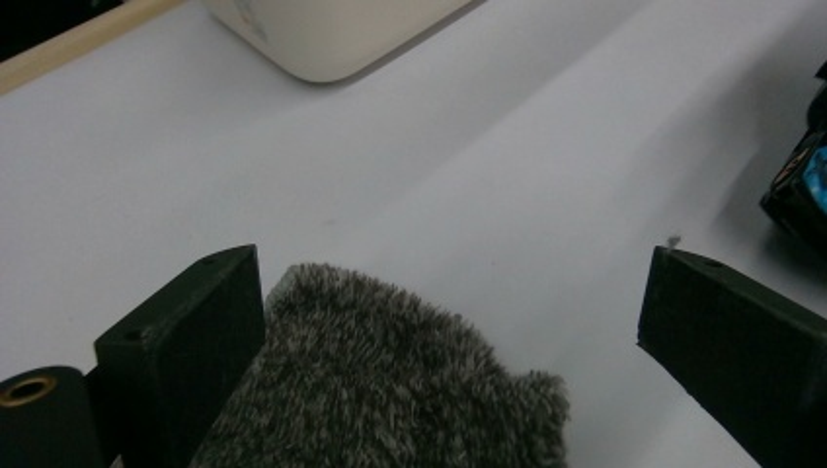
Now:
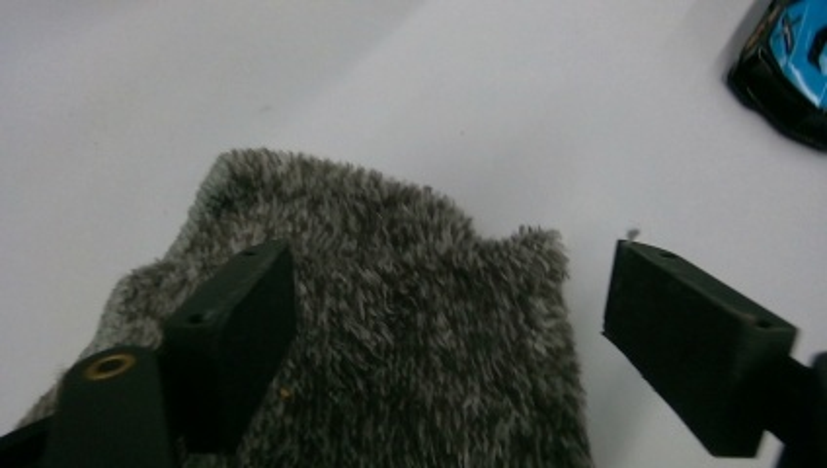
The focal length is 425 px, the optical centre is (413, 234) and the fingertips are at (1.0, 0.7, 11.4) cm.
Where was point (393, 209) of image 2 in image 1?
[426, 332]
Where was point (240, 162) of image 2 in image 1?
[306, 275]
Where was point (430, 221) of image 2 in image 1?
[457, 347]
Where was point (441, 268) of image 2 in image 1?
[462, 395]
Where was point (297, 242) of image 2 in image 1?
[343, 348]
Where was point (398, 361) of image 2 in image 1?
out of view
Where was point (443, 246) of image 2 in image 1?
[466, 373]
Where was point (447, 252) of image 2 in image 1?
[468, 381]
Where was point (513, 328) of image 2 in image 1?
[518, 460]
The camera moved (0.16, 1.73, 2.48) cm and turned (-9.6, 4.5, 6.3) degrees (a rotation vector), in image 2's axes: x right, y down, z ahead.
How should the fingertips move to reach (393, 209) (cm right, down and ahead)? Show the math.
In image 1: (426, 332)
Lens distortion: small
With the camera's turn undone = (426, 332) rotated by (9.6, -4.5, -6.3) degrees = (399, 259)
Shift in y = 259 − 209 = 50 px
Pixels from centre = 259 − 234 = 25 px
Depth = (focal length × move down − pixels from centre × move ahead) / shift = (425 × 1.73 − 25 × 2.48) / 50 = (735.25 − 62) / 50 = 673.25 / 50 = 13.5 cm
Right of the camera = (x − centre x) × depth / focal length = (393 − 413) × 13.5 / 425 = -0.6 cm
Down from the camera = (y − centre y) × depth / focal length = (209 − 234) × 13.5 / 425 = -0.8 cm
From the fingertips = (right, down, depth) − fingertips = (-0.6, -0.8, 13.5) − (1.0, 0.7, 11.4) = (-1.6, -1.5, 2.1) cm
Between the fingers? no
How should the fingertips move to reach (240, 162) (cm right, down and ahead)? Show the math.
In image 1: (306, 275)
Lens distortion: small
With the camera's turn undone = (306, 275) rotated by (9.6, -4.5, -6.3) degrees = (272, 217)
Shift in y = 217 − 162 = 55 px
Pixels from centre = 217 − 234 = -17 px
Depth = (focal length × move down − pixels from centre × move ahead) / shift = (425 × 1.73 − (-17) × 2.48) / 55 = (735.25 − (-42.16)) / 55 = 777.41 / 55 = 14.1 cm
Right of the camera = (x − centre x) × depth / focal length = (240 − 413) × 14.1 / 425 = -5.7 cm
Down from the camera = (y − centre y) × depth / focal length = (162 − 234) × 14.1 / 425 = -2.4 cm
From the fingertips = (right, down, depth) − fingertips = (-5.7, -2.4, 14.1) − (1.0, 0.7, 11.4) = (-6.7, -3.1, 2.7) cm
Between the fingers? no
